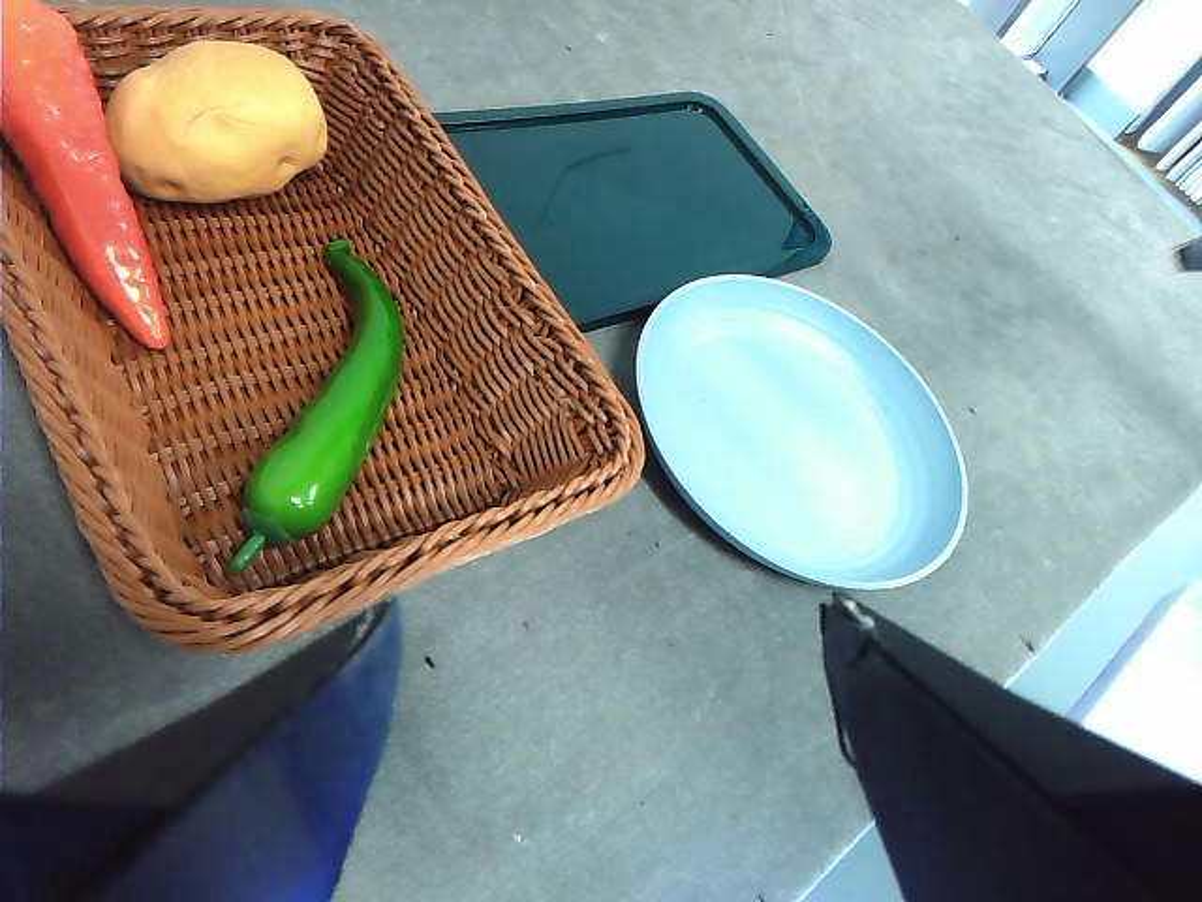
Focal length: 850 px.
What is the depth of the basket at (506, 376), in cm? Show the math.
Physical size ≈ 20.1 cm
Edges: (29, 385), (485, 193)
Size in the image = sqrt((485 - 29)^2 + (385 - 193)^2) = 495 px
Depth = focal length * physical size / size in the image = 850 * 20.1 / 495 = 34.5 cm
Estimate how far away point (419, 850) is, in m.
0.29
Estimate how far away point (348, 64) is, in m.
0.42
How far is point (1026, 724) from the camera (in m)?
0.09
